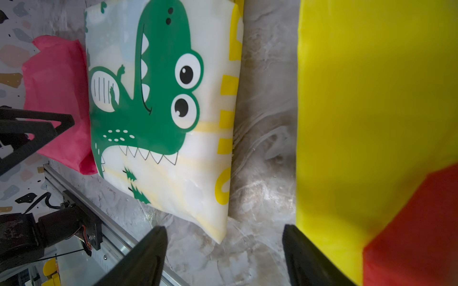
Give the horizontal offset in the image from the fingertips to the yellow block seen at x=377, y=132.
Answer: 8.5 cm to the right
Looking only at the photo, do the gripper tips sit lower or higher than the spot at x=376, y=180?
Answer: Lower
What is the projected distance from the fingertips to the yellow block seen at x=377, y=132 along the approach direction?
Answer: Roughly 2.1 cm
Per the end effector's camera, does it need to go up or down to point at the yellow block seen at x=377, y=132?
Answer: Up
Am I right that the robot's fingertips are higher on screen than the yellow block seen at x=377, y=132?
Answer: No
